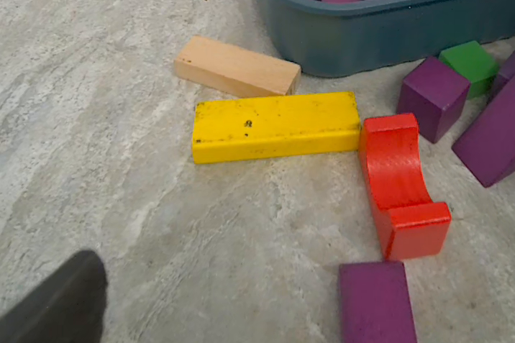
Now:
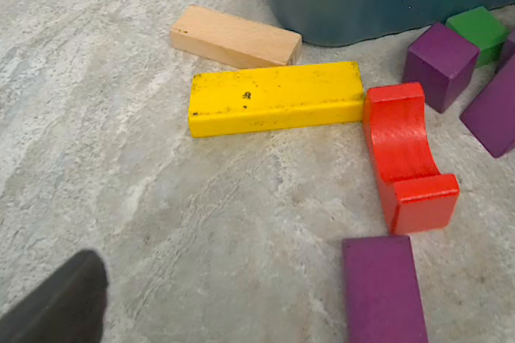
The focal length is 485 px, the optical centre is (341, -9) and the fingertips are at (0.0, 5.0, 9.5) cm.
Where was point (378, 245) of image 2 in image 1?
[373, 270]
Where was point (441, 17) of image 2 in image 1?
[434, 51]
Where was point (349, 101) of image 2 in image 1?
[346, 130]
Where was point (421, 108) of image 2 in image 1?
[414, 138]
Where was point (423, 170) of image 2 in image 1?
[416, 198]
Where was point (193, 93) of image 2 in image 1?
[196, 120]
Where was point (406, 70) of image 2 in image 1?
[400, 102]
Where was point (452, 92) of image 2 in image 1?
[445, 123]
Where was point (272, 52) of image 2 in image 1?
[273, 82]
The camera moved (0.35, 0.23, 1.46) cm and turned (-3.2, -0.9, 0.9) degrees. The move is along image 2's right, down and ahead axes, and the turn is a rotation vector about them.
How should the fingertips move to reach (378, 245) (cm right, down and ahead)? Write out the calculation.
In image 1: (373, 270)
Lens distortion: small, but non-square pixels can throw off triangulation
Depth by eye ≈ 19.6 cm
Right of the camera ≈ 1.5 cm
Down from the camera ≈ 9.6 cm
Offset = (right, down, depth) − fingertips = (1.5, 9.6, 19.6) − (0.0, 5.0, 9.5) = (1.5, 4.6, 10.1) cm
Would the fingertips close on that exact spot? no
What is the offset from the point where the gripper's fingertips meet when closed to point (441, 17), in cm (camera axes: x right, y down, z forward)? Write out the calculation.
In image 1: (434, 51)
Lens distortion: small
Without the rotation = (434, 51) rotated by (3.2, 0.9, -0.9) degrees = (442, 22)
Shift in y = 22 − 17 = 5 px, too small to triangulate
Depth by eye ≈ 30.6 cm
Right of the camera = (x − centre x) × depth / focal length = (441 − 341) × 30.6 / 485 = 6.3 cm
Down from the camera = (y − centre y) × depth / focal length = (17 − (-9)) × 30.6 / 485 = 1.6 cm
Offset = (right, down, depth) − fingertips = (6.3, 1.6, 30.6) − (0.0, 5.0, 9.5) = (6.3, -3.4, 21.1) cm
Would the fingertips close on that exact spot? no
